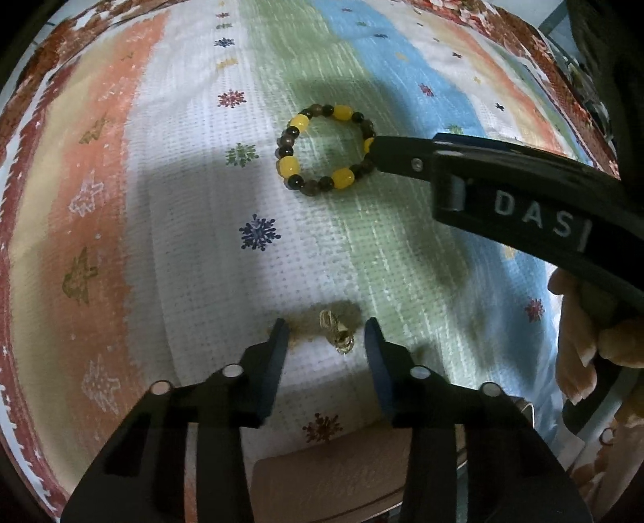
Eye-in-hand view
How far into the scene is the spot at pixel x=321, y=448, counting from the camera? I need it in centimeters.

Roughly 11.5 centimeters.

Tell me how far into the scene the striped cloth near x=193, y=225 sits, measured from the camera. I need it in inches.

Roughly 5.1 inches.

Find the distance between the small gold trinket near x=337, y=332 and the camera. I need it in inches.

Roughly 5.2 inches.

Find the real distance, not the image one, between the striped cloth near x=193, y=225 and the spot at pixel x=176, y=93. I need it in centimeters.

Roughly 13.3 centimeters.

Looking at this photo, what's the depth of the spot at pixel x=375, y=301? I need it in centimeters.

Roughly 14.1 centimeters.

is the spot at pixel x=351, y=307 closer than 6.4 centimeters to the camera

No.

